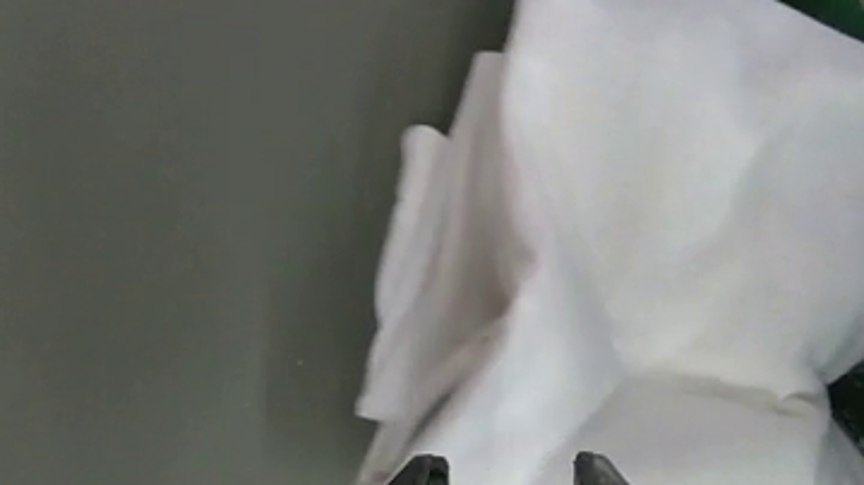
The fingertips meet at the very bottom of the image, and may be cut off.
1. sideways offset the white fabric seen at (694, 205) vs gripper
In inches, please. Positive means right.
1.9
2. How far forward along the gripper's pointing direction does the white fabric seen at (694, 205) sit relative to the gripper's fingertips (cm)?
10.2
